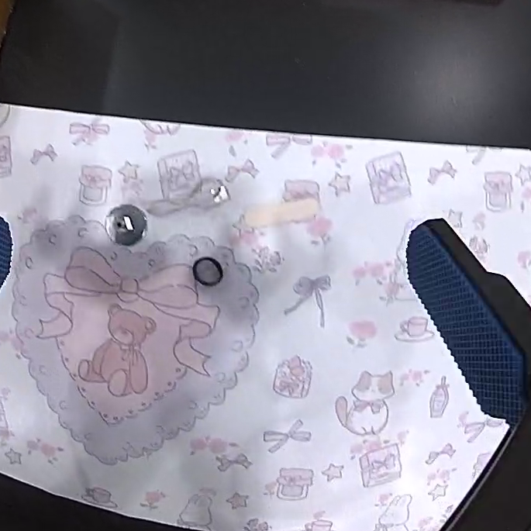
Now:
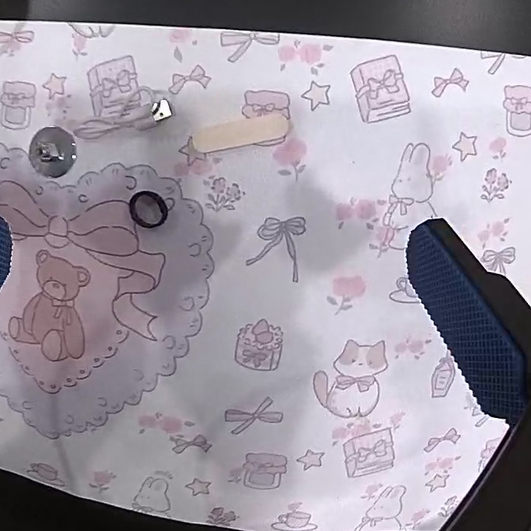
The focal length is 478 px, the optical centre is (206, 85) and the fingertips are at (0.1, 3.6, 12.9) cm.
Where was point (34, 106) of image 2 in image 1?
[110, 187]
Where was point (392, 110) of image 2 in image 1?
[397, 194]
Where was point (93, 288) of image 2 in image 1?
[158, 335]
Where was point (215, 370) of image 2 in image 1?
[257, 398]
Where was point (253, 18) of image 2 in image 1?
[290, 121]
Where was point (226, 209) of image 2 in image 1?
[269, 271]
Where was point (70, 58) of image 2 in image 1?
[142, 150]
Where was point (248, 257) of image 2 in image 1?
[286, 308]
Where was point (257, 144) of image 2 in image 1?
[293, 221]
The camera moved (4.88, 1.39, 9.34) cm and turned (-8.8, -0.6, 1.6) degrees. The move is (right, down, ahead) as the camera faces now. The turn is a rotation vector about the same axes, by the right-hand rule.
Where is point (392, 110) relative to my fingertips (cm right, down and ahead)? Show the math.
Same point in image 1: (397, 194)
Lens distortion: too large to triangulate
Depth ≈ 31.3 cm
Right of the camera ≈ 12.9 cm
Down from the camera ≈ 1.7 cm
From the fingertips = (right, down, depth) - fingertips = (12.9, 1.7, 31.3) - (0.1, 3.6, 12.9) = (12.8, -1.9, 18.4) cm
Would the fingertips close on that exact spot? no
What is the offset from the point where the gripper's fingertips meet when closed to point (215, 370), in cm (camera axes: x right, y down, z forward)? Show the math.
Same point in image 1: (257, 398)
Lens distortion: too large to triangulate
Depth ≈ 29.6 cm
Right of the camera ≈ 0.7 cm
Down from the camera ≈ 20.2 cm
From the fingertips = (right, down, depth) - fingertips = (0.7, 20.2, 29.6) - (0.1, 3.6, 12.9) = (0.6, 16.6, 16.7) cm
Would the fingertips close on that exact spot? no
